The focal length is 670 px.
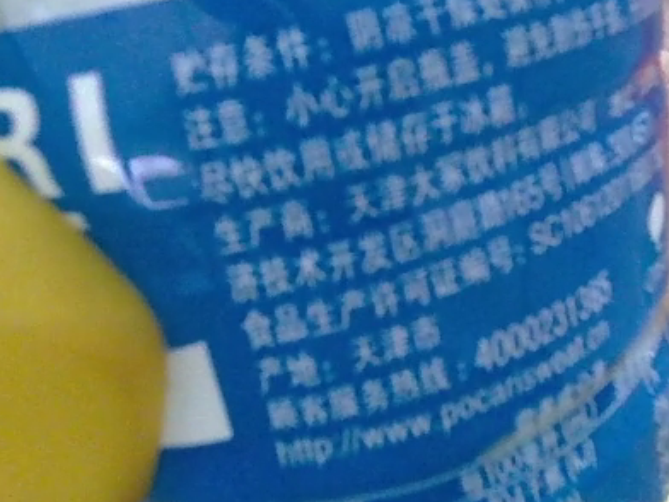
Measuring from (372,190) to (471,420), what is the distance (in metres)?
0.02

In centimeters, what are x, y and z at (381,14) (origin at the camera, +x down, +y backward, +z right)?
(-1.8, -4.8, 0.3)

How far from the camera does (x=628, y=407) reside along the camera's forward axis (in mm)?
64

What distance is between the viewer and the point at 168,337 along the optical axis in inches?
2.10

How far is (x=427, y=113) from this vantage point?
0.166 feet

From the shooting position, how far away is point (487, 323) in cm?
5.5

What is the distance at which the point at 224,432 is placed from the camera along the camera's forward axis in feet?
0.18

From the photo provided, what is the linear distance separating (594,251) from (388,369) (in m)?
0.02

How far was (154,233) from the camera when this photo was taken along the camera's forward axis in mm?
51

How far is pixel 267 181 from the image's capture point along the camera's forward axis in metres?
0.05

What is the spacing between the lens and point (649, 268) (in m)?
0.06

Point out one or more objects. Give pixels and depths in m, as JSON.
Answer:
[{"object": "blue label", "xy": [412, 256], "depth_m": 0.053}]

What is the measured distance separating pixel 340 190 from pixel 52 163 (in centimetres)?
2.1

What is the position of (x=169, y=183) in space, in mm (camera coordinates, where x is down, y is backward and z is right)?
(-5, -49, -12)
